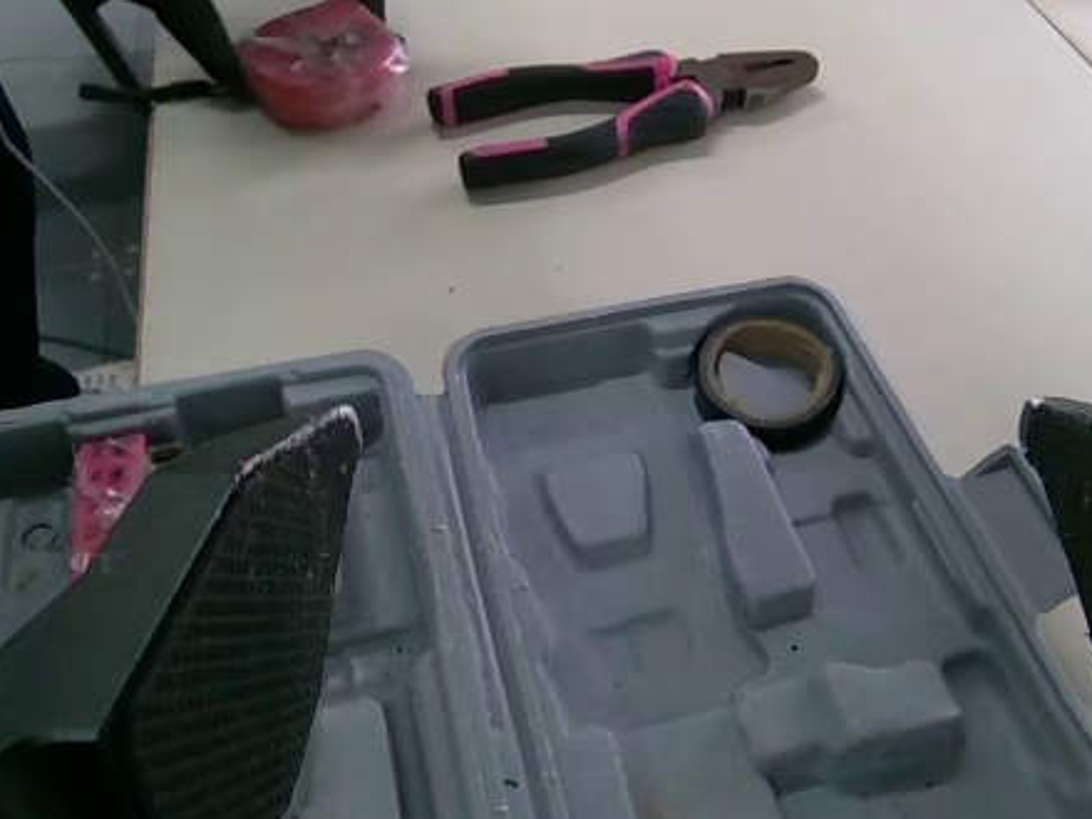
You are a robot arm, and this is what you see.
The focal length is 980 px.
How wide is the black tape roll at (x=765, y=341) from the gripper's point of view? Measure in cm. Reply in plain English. Best guess: 4.3 cm.
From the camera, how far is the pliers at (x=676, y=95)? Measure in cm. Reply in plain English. Roughly 36.2 cm from the viewpoint.
